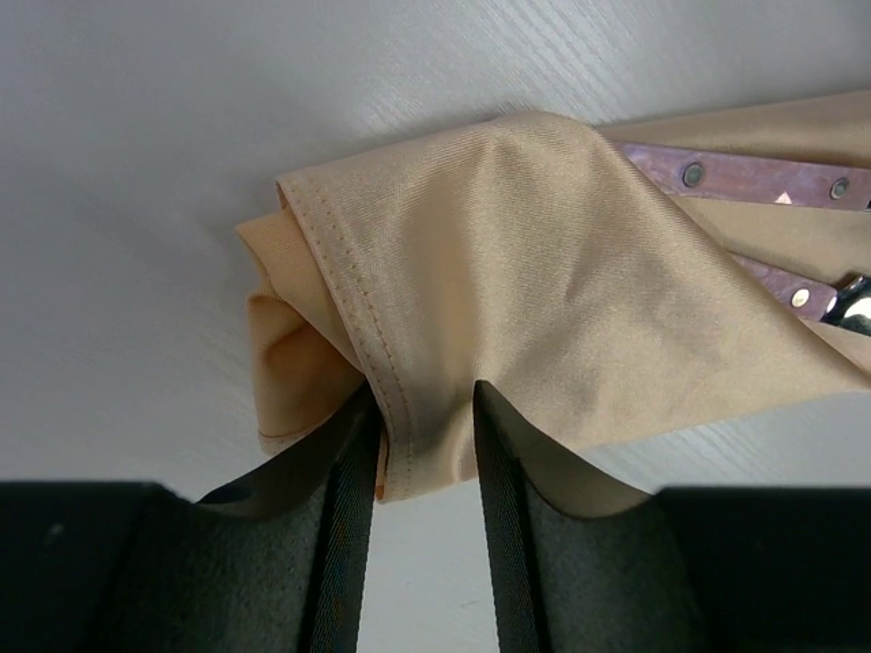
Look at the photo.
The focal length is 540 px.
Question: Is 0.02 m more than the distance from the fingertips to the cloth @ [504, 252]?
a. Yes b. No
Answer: b

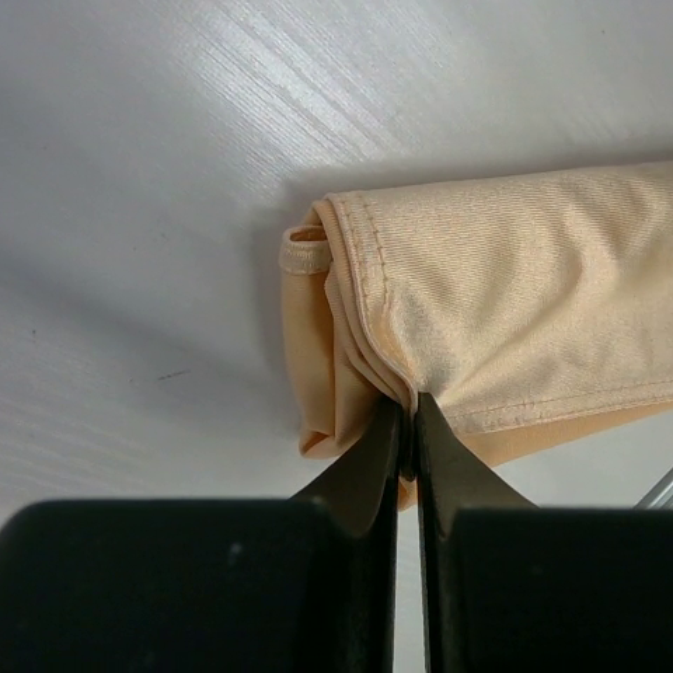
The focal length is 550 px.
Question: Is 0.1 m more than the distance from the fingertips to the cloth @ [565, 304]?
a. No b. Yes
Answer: b

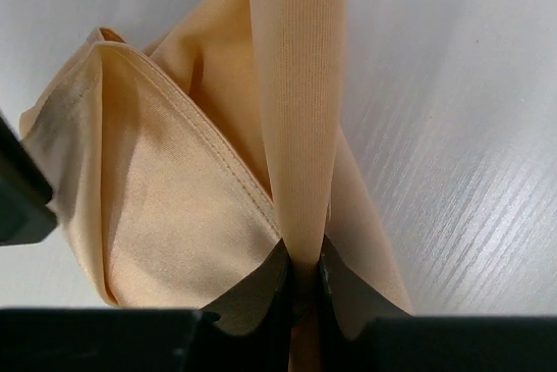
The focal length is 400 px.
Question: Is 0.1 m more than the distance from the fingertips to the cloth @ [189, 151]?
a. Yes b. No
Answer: a

